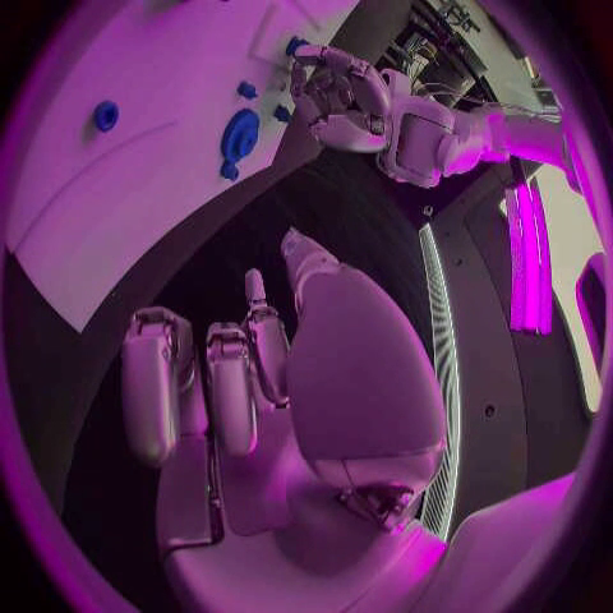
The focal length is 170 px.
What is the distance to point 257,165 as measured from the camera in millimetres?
285

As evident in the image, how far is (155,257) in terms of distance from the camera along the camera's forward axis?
7.53 inches

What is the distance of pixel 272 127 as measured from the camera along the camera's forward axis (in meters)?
0.23

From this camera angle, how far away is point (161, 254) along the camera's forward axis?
0.665 ft

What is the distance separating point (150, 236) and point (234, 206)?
223 millimetres

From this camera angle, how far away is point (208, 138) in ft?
0.46

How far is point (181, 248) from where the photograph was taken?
24.7cm

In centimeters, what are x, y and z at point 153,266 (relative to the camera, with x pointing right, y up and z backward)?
(-21.7, 4.8, -19.6)

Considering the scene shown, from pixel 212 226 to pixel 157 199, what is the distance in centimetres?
18.1

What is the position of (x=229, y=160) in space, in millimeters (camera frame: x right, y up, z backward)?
(-95, 154, -184)

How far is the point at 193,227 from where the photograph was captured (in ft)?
0.81

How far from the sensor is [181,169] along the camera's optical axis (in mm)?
135

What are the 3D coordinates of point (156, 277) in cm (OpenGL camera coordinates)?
(-22.8, 3.7, -21.4)

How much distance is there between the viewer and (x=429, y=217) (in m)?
2.23
